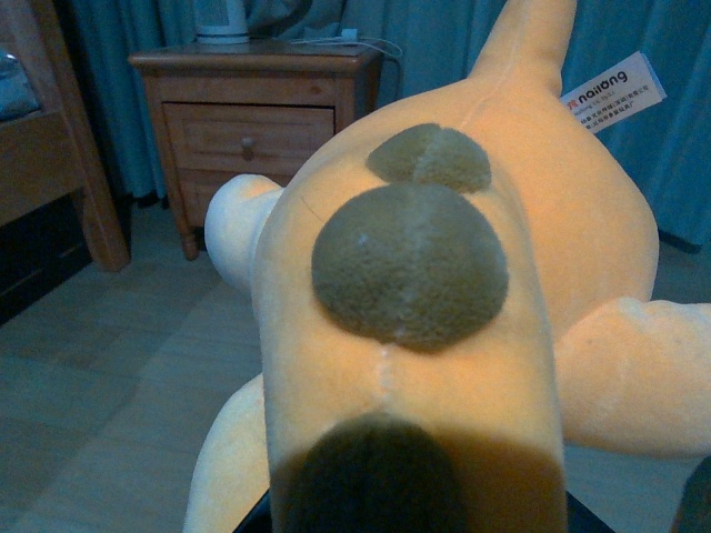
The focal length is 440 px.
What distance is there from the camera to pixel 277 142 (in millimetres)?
983

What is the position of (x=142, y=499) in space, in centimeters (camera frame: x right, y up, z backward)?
(-30.7, -32.9, -63.2)

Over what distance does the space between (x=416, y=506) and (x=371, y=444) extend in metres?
0.011

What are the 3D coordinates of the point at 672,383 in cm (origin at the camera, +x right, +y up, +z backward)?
(6.9, -2.4, -9.6)

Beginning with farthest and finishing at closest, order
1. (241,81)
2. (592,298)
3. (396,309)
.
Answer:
(241,81) → (592,298) → (396,309)

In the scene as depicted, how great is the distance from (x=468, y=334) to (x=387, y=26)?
1234mm

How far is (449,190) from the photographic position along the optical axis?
6.8 centimetres

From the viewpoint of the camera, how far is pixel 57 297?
102.7 cm

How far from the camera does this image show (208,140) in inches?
39.71

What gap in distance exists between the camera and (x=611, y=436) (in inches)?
4.27

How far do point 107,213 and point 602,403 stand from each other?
1.234 metres

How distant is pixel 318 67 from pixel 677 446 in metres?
0.924

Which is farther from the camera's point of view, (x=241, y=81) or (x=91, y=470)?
(x=241, y=81)

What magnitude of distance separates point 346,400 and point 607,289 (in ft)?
0.272

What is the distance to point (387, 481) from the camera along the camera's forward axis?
61mm

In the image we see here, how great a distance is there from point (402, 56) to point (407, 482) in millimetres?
1246

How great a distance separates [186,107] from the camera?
0.979 meters

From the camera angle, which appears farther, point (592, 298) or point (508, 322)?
point (592, 298)

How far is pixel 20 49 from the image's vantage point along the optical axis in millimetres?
916

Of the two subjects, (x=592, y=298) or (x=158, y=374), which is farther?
(x=158, y=374)

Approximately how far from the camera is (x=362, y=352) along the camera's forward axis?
64 millimetres

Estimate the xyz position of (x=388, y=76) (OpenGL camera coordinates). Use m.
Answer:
(0.087, 0.525, -1.180)

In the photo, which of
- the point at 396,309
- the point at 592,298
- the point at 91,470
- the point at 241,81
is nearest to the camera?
the point at 396,309
